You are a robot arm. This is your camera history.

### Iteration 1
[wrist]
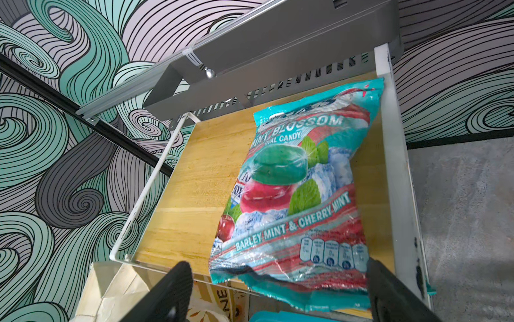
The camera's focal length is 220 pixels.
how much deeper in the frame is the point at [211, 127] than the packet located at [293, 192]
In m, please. 0.189 m

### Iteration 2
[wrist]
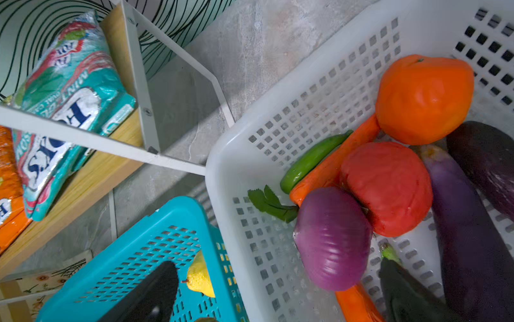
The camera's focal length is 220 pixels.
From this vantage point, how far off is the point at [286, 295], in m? 0.181 m
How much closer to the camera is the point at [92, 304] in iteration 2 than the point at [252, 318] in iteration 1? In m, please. 0.095 m
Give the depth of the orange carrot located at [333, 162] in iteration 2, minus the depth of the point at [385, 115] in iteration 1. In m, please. 0.071 m
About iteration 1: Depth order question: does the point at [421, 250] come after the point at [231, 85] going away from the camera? no
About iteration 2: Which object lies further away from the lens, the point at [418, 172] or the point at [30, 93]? the point at [30, 93]
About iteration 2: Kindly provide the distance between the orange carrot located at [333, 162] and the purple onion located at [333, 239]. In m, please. 0.090 m
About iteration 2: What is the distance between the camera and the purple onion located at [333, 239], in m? 0.149 m
